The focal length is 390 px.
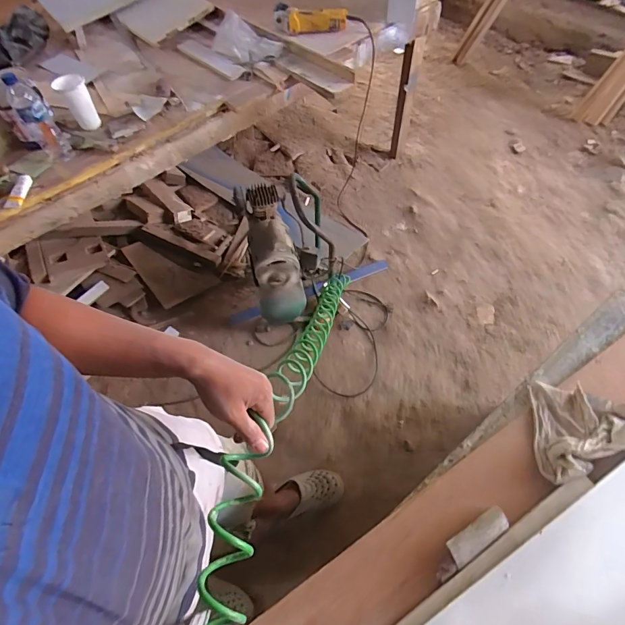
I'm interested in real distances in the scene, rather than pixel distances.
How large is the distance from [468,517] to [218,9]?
1.703m

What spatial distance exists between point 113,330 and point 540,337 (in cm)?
158.6

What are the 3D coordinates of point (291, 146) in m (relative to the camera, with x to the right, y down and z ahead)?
(-0.108, -0.873, 2.030)

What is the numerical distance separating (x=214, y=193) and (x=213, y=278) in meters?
0.532

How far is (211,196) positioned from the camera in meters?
2.042

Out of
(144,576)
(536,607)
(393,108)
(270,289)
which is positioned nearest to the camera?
(144,576)

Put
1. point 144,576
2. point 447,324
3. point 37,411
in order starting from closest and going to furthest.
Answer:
point 37,411 < point 144,576 < point 447,324

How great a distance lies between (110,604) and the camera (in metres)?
0.308

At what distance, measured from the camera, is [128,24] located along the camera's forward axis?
1.409 metres

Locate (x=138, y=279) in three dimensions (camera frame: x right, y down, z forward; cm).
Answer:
(-76.7, -14.7, 170.1)

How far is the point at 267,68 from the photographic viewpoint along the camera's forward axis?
1.232 meters

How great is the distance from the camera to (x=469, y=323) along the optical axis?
65.03 inches

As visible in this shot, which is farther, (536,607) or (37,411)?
(536,607)

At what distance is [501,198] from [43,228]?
76.56 inches

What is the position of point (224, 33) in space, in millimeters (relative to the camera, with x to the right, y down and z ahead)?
(-313, -991, 1374)

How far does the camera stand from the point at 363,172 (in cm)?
209.1

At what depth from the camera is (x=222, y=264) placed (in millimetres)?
1802

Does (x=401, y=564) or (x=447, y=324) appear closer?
(x=401, y=564)

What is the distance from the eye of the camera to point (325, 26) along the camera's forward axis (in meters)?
1.344

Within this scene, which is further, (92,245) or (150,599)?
(92,245)

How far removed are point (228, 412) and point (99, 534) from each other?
18.9 centimetres

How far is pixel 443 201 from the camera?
2048mm

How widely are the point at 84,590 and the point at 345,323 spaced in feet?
4.737
